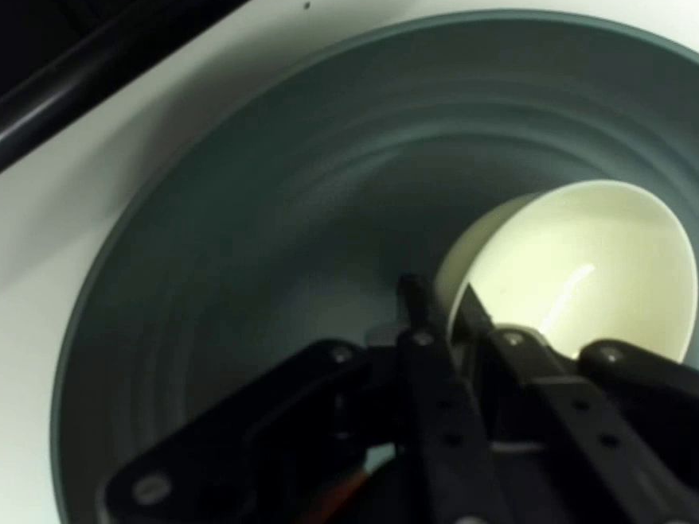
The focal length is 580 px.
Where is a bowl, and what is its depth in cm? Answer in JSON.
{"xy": [600, 262], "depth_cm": 16.9}
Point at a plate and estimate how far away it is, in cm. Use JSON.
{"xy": [258, 214], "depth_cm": 17.3}
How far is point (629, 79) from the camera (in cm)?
15.7
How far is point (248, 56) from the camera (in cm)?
17.9
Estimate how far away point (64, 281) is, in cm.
18.9
